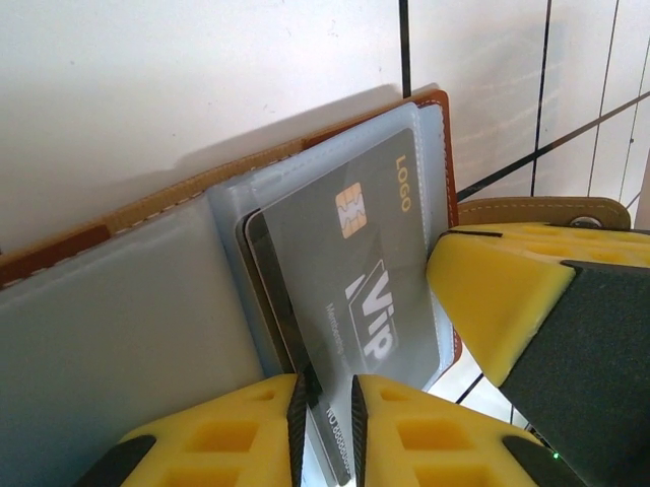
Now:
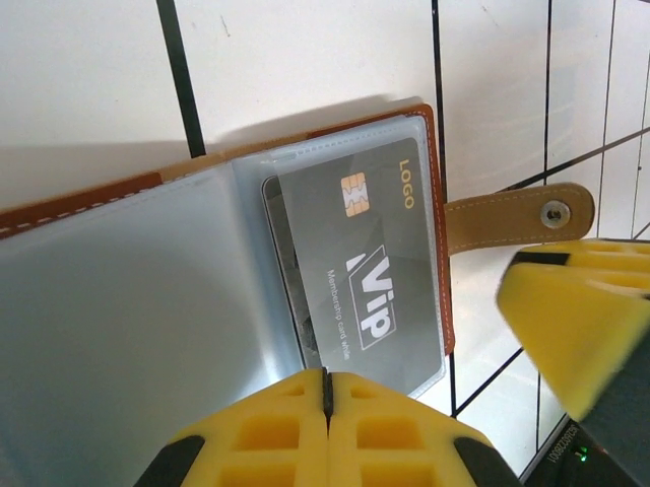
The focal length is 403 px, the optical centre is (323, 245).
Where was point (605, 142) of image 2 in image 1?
[602, 112]
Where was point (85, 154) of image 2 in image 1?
out of view
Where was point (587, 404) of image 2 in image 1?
moved
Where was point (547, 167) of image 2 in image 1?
[539, 146]
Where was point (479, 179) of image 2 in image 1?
[460, 166]
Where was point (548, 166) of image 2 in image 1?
[540, 145]
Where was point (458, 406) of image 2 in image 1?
hidden
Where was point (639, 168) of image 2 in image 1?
[631, 141]
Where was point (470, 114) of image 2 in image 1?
[451, 82]
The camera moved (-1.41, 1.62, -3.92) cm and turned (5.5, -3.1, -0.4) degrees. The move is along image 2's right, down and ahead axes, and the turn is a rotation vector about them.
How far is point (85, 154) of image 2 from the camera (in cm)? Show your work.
Same point in image 1: out of view, so can't triangulate
Depth by eye ≈ 8.0 cm
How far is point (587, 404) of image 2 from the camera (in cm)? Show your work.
Same point in image 1: it moved, so can't triangulate
Depth by eye ≈ 9.7 cm
